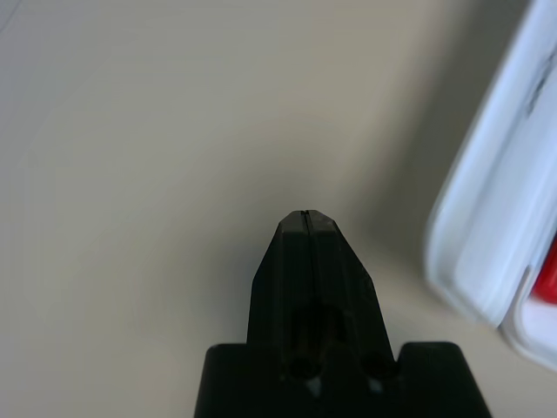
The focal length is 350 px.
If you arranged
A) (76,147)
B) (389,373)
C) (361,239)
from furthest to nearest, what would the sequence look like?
(76,147)
(361,239)
(389,373)

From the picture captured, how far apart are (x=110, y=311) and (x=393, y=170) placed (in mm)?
165

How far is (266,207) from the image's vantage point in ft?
0.59

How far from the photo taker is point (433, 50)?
0.616ft

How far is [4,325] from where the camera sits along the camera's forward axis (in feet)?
0.62

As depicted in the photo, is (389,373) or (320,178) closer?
(389,373)

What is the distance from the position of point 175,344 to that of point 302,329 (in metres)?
0.12

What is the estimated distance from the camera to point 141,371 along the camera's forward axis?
0.17m

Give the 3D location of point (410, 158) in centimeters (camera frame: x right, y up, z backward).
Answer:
(6.7, 2.6, -17.5)

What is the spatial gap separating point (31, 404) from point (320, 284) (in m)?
0.18

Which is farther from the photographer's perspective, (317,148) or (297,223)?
(317,148)

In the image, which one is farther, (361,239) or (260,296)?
(361,239)

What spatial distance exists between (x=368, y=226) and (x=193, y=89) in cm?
13.1

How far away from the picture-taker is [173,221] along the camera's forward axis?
0.614 feet

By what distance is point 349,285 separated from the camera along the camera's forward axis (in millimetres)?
83

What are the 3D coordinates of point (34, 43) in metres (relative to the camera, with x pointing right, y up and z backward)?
(-0.175, 0.120, -0.244)

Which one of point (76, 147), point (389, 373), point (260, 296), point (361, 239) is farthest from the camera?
point (76, 147)

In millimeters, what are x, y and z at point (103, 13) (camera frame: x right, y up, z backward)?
(-123, 138, -239)

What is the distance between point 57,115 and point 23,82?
1.74 inches

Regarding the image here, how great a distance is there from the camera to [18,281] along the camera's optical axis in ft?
0.64

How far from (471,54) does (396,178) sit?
0.08m

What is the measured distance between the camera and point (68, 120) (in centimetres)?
21.9

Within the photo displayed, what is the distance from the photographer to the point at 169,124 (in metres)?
0.20
